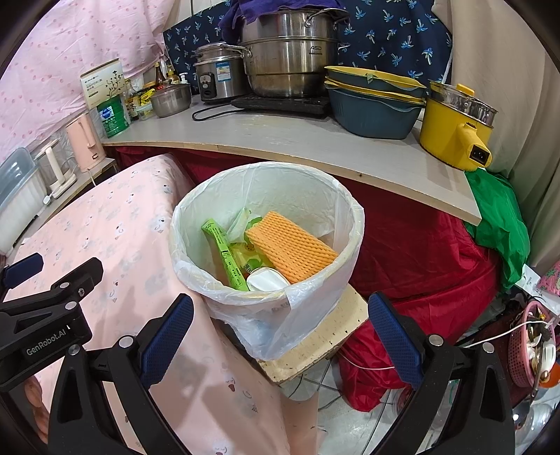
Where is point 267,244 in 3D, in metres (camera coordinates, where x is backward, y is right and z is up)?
(-0.292, -0.019, -0.012)

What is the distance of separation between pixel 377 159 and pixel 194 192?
0.303 meters

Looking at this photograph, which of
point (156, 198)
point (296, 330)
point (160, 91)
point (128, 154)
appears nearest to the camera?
point (296, 330)

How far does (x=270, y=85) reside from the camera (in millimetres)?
476

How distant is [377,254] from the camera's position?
1.733ft

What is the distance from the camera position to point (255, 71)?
0.452 metres

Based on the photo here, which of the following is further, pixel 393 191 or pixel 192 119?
pixel 192 119

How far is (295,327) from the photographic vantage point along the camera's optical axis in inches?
9.13

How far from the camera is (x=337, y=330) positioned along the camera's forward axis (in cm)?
40.2

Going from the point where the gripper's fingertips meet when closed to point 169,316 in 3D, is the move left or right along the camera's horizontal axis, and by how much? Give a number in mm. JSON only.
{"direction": "left", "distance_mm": 50}

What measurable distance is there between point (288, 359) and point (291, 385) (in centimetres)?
50.6

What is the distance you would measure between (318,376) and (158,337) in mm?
876

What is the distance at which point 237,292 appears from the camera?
186 millimetres

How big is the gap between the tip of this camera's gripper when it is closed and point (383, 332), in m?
0.064

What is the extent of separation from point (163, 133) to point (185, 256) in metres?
0.498

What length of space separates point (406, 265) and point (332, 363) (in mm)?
547

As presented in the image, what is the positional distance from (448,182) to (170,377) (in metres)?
0.468

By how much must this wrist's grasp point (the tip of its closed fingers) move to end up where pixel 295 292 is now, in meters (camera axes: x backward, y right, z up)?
(-0.056, 0.011, -0.013)

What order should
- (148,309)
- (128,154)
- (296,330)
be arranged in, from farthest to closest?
(128,154) > (296,330) > (148,309)

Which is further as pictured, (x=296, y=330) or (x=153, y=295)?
(x=296, y=330)

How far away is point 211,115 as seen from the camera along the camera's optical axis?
54.6 cm

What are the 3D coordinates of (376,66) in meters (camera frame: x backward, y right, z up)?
(-0.560, 0.348, 0.624)

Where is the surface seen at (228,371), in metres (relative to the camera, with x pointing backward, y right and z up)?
(-0.160, -0.046, -0.119)

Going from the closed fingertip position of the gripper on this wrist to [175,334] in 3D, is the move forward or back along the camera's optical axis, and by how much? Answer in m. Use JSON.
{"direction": "back", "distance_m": 0.046}

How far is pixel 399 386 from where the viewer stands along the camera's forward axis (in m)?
0.560

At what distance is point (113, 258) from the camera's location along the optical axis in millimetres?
246

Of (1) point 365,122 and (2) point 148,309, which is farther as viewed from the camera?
(1) point 365,122
